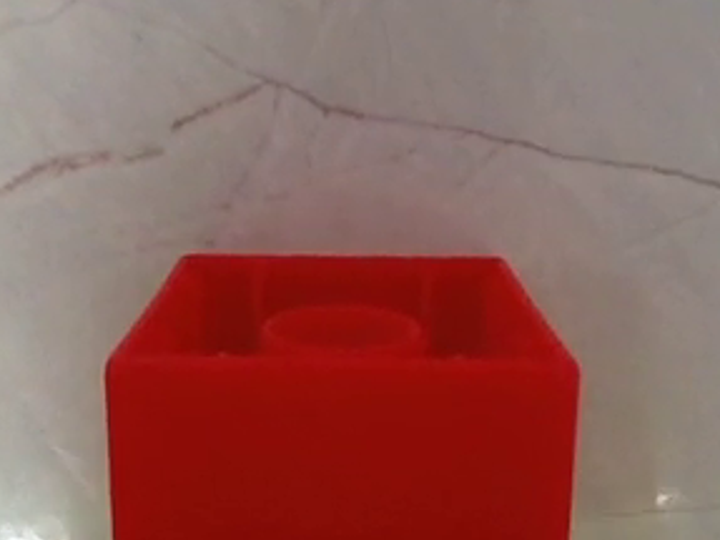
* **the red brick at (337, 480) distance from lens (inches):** 2.5
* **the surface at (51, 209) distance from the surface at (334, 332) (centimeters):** 3.5
